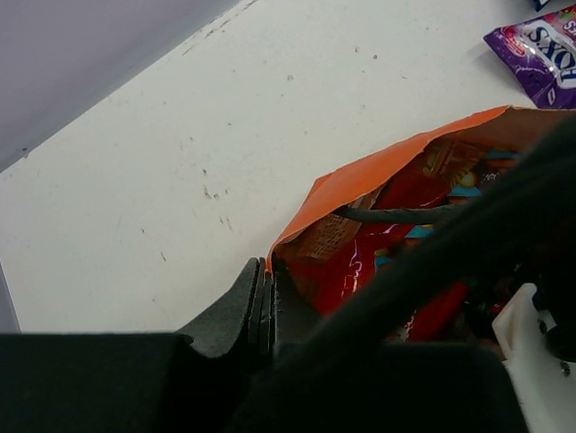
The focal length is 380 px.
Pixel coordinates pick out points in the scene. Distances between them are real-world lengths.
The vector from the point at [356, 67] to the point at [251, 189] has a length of 20 cm.
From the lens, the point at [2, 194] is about 55 cm away.
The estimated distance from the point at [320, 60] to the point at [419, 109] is 14 cm.
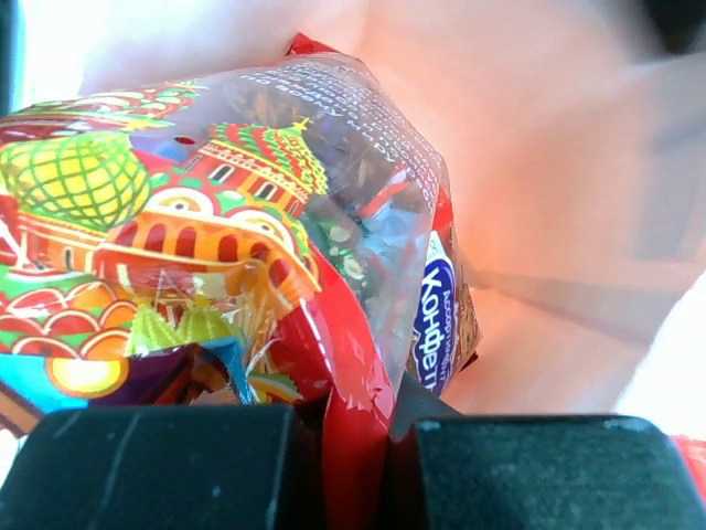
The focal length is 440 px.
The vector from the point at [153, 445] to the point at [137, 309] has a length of 6 cm.
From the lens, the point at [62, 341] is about 8 cm away.
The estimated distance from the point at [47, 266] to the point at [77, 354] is 2 cm.
